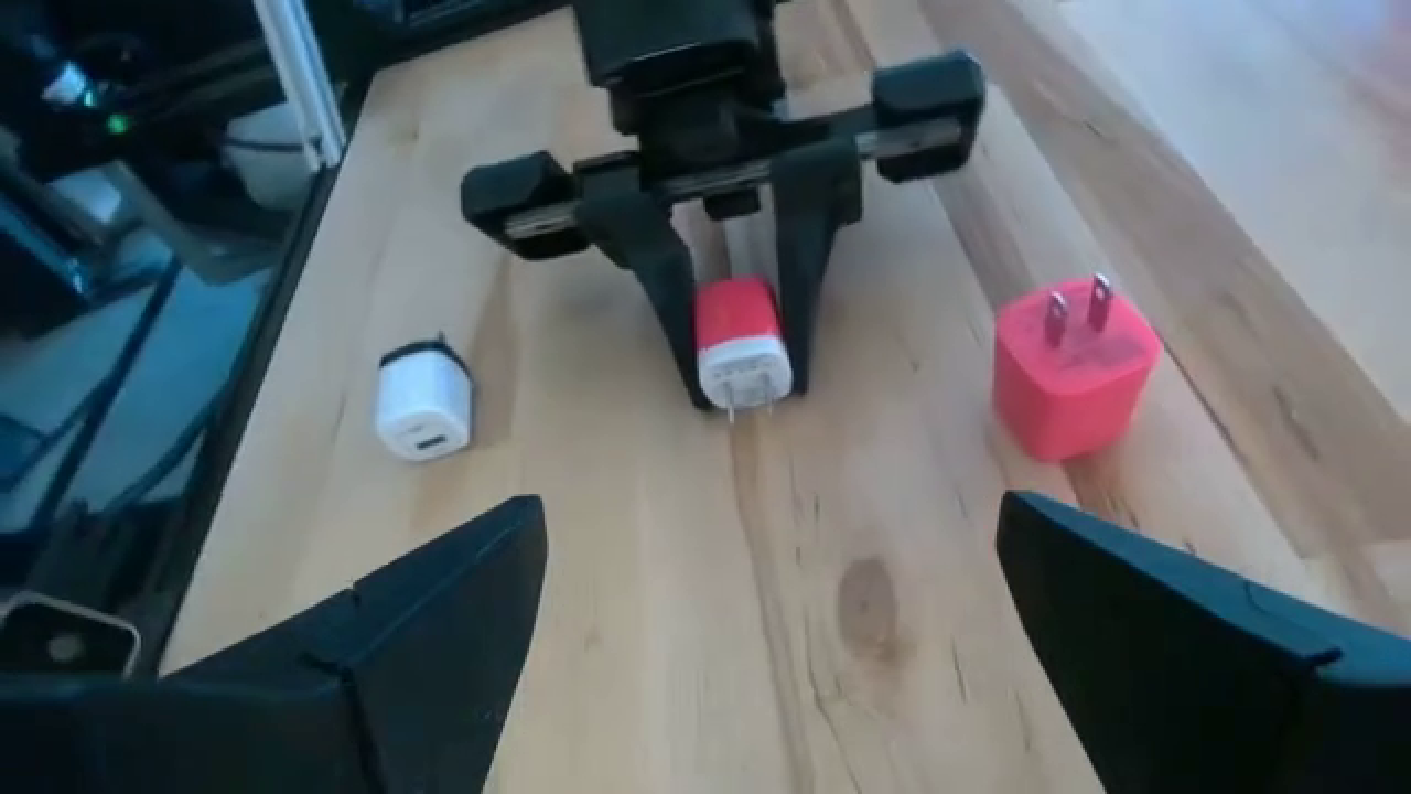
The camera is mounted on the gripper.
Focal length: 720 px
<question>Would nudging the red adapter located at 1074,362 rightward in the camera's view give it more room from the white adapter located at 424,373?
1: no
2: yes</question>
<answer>2</answer>
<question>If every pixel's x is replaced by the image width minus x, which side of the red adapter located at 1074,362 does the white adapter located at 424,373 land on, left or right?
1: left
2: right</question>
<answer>2</answer>
